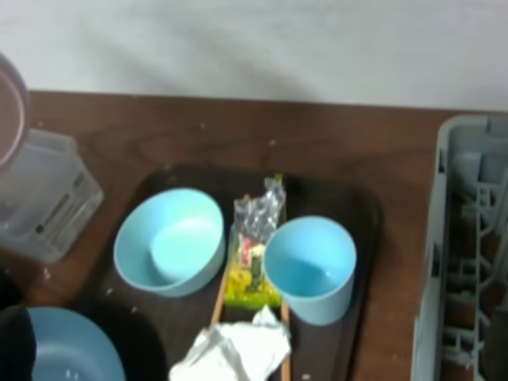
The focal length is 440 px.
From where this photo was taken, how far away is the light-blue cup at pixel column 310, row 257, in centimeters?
About 40.7 cm
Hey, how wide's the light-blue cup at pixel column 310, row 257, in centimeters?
About 7.7 cm
